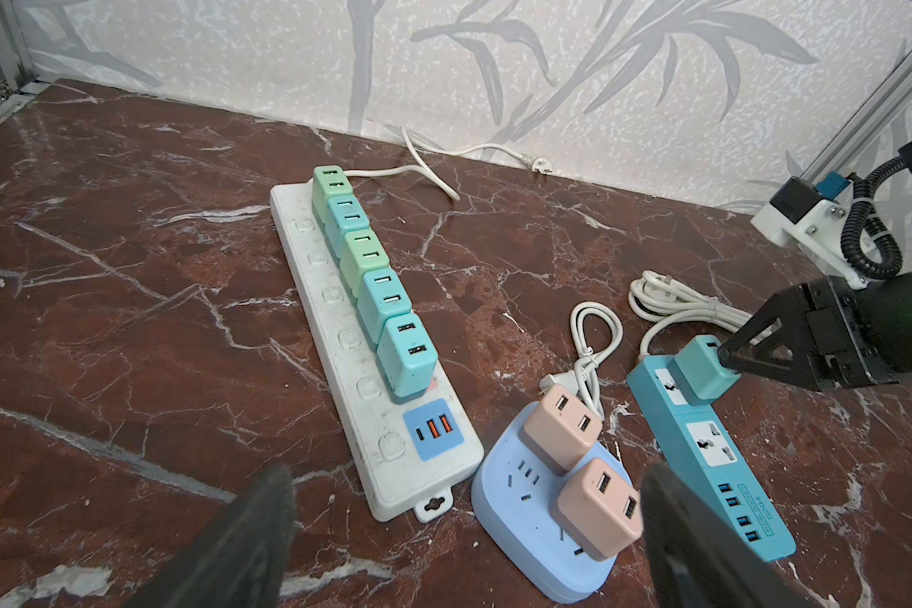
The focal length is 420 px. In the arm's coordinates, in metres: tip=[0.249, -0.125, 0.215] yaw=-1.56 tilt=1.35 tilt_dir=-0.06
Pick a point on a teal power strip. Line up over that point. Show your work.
Teal power strip: at (725, 481)
Going straight down, the gripper lands: below the image
Offset right in the image: about 0.272 m
Offset up in the image: about 0.104 m
Image right, in the arm's axes = (cos(yaw), sin(yaw)) = (cos(-1.56), sin(-1.56)) = (0.011, -1.000)
Image up, in the arm's axes = (-sin(yaw), cos(yaw)) = (1.000, 0.011)
Move = offset right * image right + offset up * image up = 0.272 * (0.011, -1.000) + 0.104 * (1.000, 0.011) = (0.107, -0.271) m
Target = tip + move = (0.249, -0.125) + (0.107, -0.271) = (0.356, -0.396) m
Length of the move = sqrt(0.107^2 + (-0.271)^2) = 0.291 m
Lined up already (within 0.02 m)? 0.291 >= 0.02, so no
